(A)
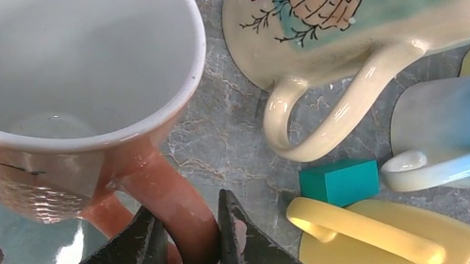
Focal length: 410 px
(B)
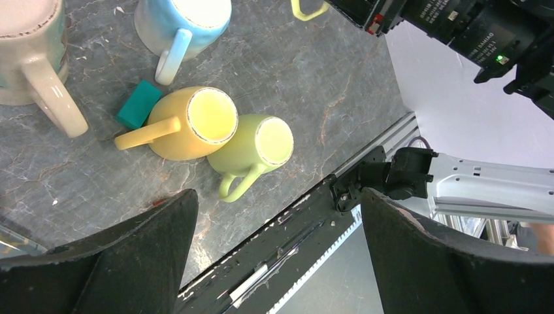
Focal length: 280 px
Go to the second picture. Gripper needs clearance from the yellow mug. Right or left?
right

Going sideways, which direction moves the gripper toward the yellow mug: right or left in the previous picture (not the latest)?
right

